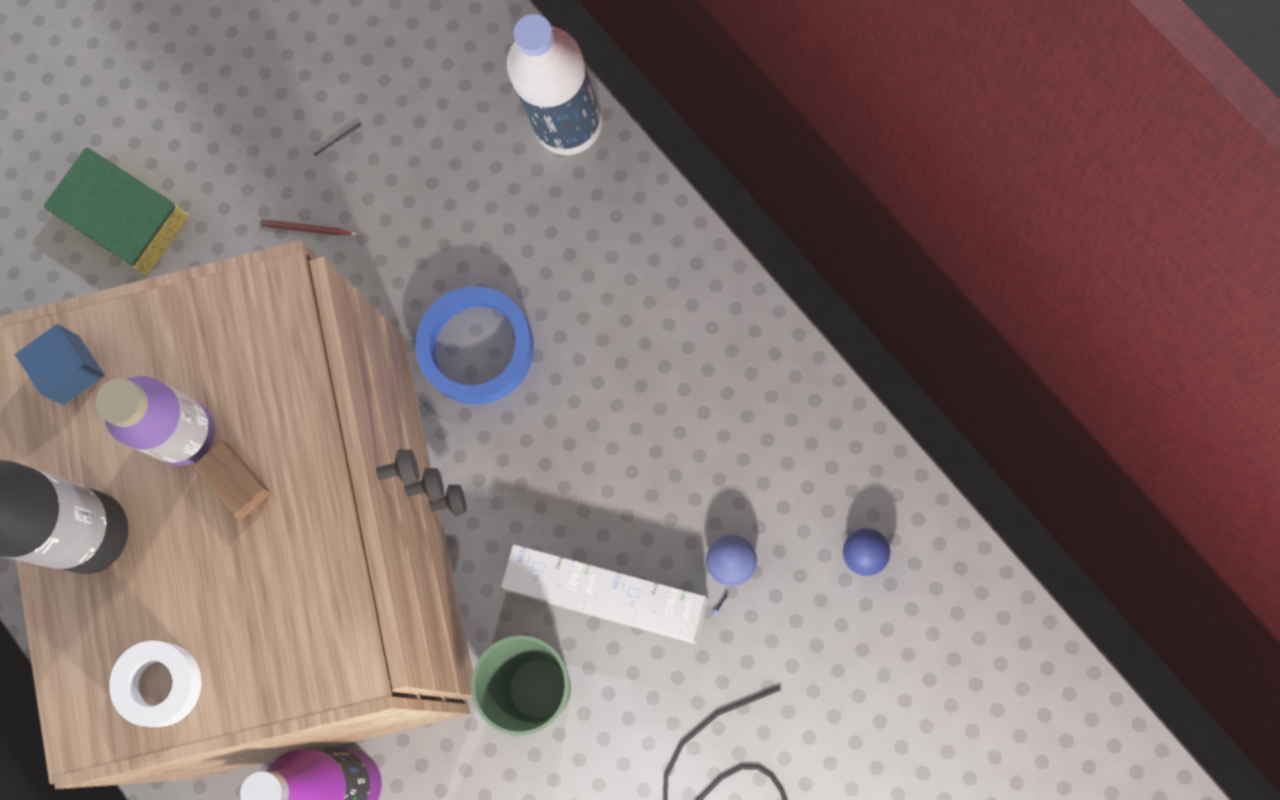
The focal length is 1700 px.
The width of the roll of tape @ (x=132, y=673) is 0.2 ft.
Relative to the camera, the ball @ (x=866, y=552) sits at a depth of 4.6 ft.
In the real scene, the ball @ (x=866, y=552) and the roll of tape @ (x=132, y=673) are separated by 1.9 ft, point to point.
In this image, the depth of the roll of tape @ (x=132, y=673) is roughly 3.9 ft.
